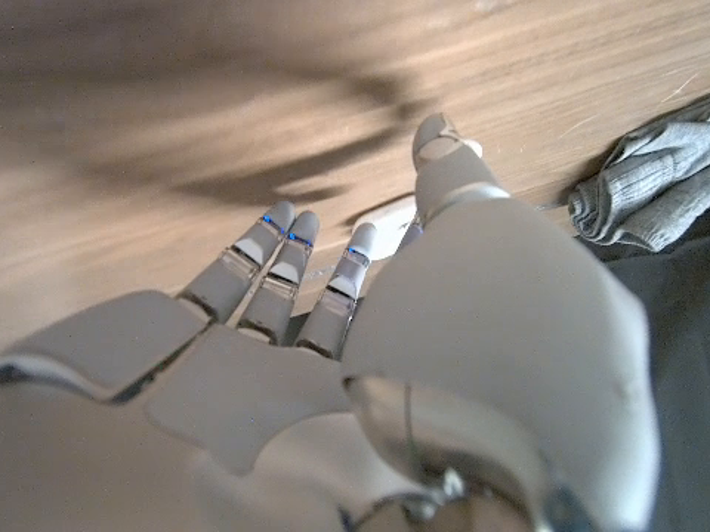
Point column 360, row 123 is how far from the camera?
5.8 in
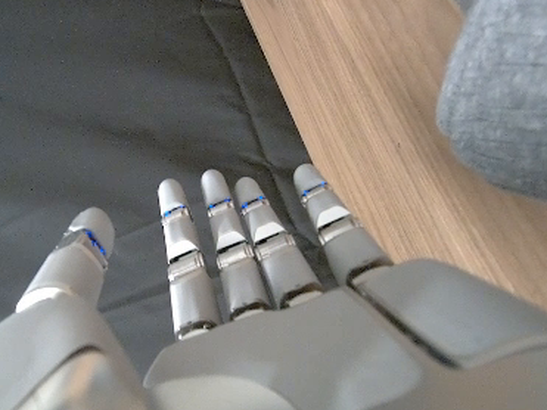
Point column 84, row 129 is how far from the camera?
18.7 in
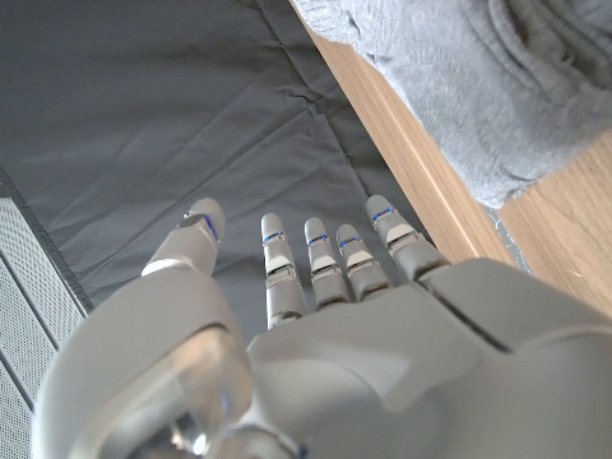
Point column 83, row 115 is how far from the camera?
24.8 in
